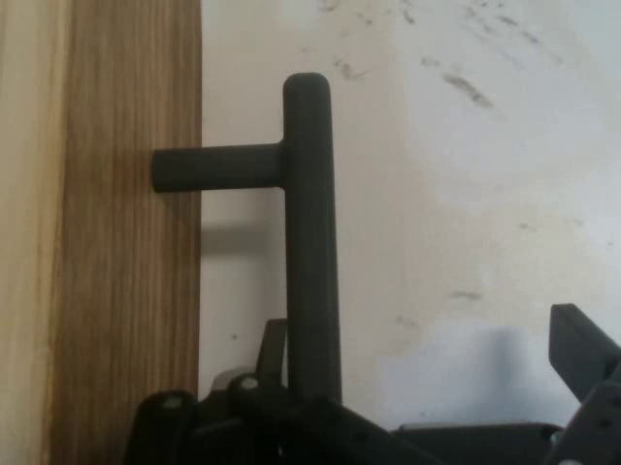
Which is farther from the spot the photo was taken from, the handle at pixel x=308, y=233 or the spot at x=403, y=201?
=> The spot at x=403, y=201 is deeper.
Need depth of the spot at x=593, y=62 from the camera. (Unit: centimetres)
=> Approximately 23.9 centimetres.
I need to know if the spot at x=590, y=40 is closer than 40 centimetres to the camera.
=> Yes.
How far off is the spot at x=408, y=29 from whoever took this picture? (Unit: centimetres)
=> 25.0 centimetres from the camera.
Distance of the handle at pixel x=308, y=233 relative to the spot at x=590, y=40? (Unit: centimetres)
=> My estimate is 16.0 centimetres.
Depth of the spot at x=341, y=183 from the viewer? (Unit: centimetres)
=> Maybe 23.9 centimetres.
